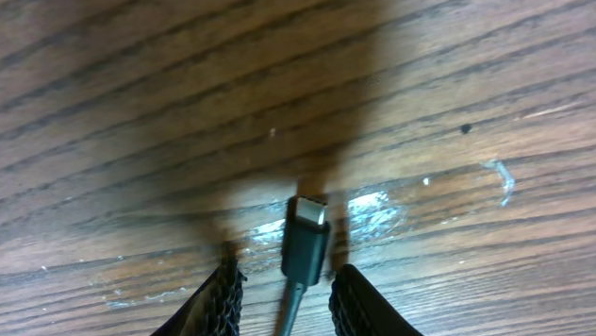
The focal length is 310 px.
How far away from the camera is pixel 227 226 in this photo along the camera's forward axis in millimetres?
88

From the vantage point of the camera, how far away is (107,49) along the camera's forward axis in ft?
0.207

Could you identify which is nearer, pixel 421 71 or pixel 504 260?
pixel 421 71

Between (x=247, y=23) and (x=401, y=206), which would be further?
(x=401, y=206)

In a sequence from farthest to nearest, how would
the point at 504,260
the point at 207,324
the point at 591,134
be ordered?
the point at 504,260 → the point at 591,134 → the point at 207,324

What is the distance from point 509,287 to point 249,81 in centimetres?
11.3

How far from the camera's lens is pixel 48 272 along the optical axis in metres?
0.092

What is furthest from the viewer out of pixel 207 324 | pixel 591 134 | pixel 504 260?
pixel 504 260

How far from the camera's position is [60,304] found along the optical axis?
0.326 ft

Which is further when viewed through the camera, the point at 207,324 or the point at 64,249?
the point at 64,249

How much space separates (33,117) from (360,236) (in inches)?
3.51

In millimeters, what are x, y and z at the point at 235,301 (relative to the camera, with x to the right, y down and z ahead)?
(-17, 35, 80)

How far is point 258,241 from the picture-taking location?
91 millimetres

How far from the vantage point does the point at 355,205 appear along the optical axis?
8.7 cm

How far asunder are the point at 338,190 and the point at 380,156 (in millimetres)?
15

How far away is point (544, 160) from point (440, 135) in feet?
0.105

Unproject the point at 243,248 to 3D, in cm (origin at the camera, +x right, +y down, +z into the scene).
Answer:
(-1.6, 2.4, 9.2)

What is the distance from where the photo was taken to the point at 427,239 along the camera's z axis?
9.5 cm

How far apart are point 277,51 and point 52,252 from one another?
3.45 inches

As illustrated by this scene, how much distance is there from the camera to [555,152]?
0.082 m

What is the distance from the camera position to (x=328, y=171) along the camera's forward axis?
8.1cm

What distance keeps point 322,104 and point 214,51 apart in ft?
0.087

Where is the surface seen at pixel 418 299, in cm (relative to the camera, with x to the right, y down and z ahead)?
(4.3, 4.7, 10.9)
